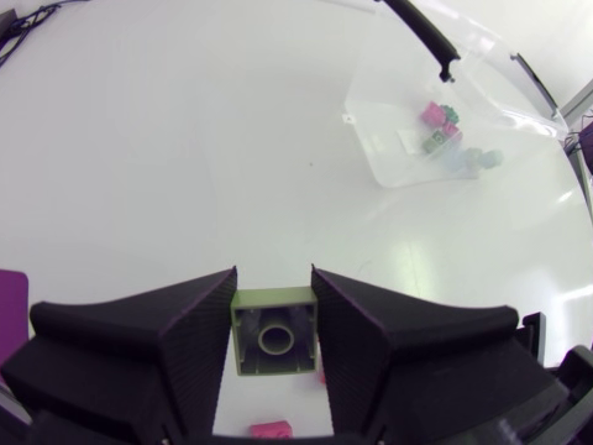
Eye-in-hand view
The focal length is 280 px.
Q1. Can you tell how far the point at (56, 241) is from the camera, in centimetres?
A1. Roughly 19.7 centimetres.

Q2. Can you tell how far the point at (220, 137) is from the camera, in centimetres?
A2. Roughly 28.3 centimetres.

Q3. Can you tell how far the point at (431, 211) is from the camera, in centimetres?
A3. Roughly 32.7 centimetres.

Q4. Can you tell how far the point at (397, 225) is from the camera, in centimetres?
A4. Roughly 30.4 centimetres.

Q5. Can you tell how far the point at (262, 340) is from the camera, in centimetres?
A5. Roughly 9.7 centimetres.

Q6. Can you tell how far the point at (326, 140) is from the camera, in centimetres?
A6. Roughly 32.0 centimetres.

